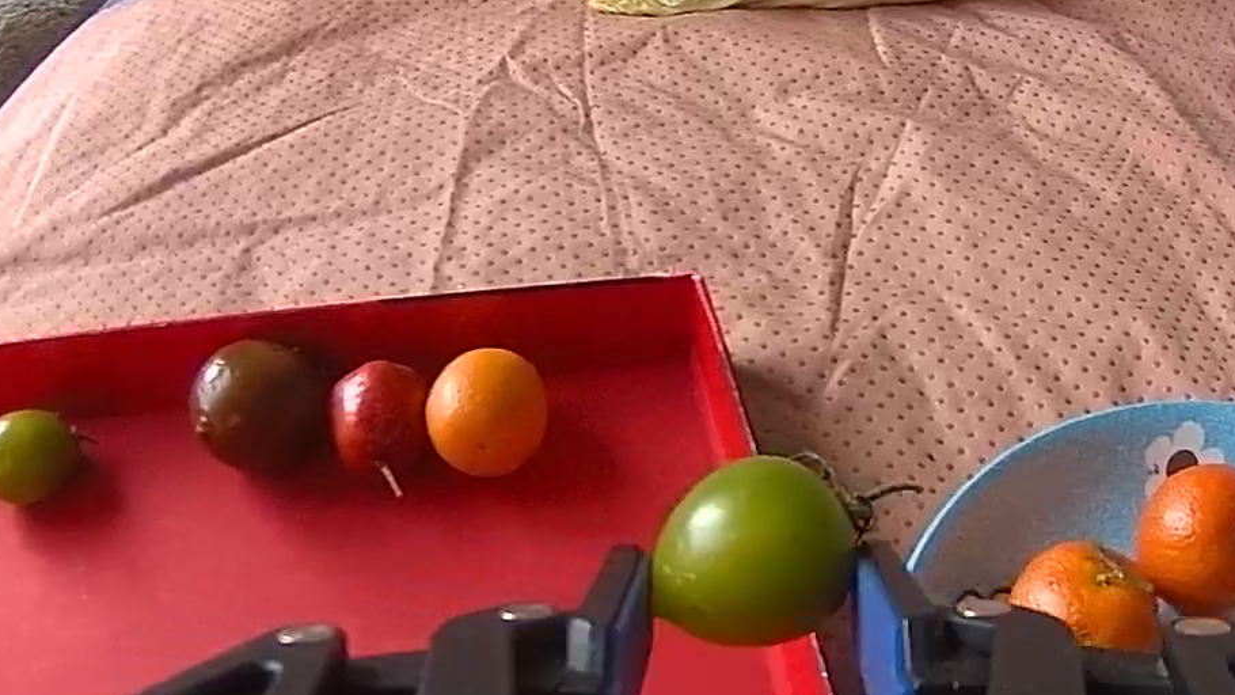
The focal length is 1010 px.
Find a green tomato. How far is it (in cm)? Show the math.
Location: (752, 551)
Edges: (740, 646), (771, 455)
Size in the image = sqrt((771 - 740)**2 + (646 - 455)**2) = 193 px
Real size ~ 2.9 cm
Distance = focal length * real size / size in the image = 1010 * 2.9 / 193 = 15.2 cm
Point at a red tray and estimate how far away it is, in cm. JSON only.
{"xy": [52, 600], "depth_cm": 22.5}
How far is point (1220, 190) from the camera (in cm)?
37.5
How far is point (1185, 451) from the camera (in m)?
0.279
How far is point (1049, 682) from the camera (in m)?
0.086
